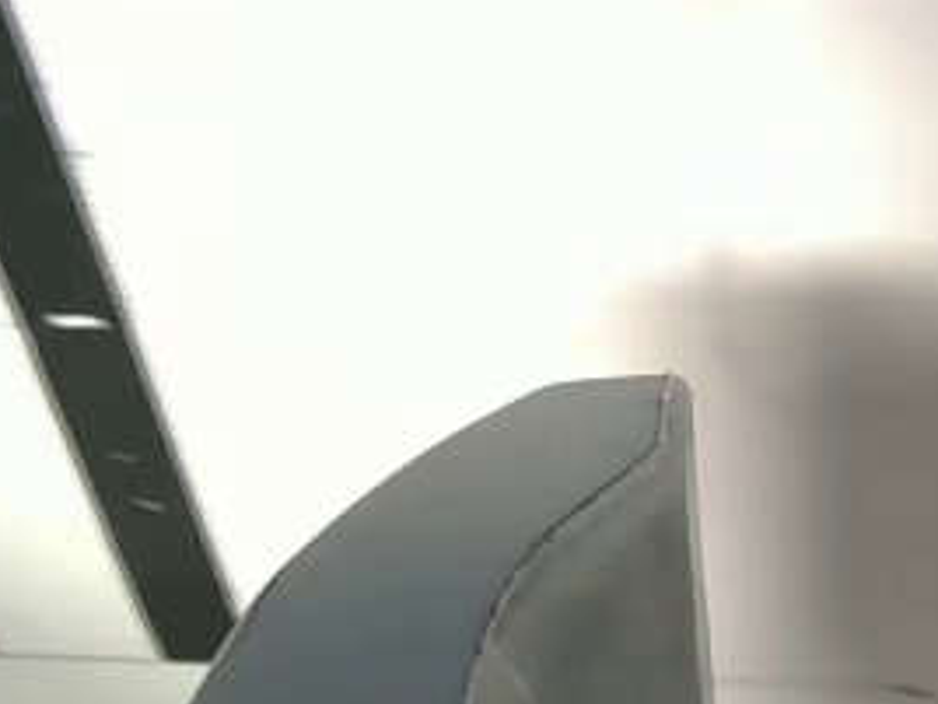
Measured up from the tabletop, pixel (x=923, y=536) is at 0 centimeters.
